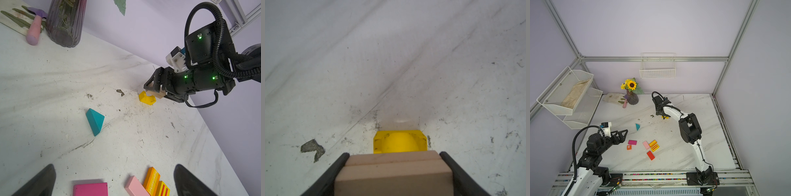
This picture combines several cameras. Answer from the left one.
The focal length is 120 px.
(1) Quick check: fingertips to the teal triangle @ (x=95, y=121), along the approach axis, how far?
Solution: 161 millimeters
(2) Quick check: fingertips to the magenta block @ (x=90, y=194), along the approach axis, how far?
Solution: 57 millimeters
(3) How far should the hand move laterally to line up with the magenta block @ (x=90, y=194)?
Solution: left 43 millimeters
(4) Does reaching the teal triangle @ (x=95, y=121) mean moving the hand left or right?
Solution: left
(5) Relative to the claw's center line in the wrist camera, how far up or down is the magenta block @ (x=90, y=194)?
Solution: down 135 millimeters
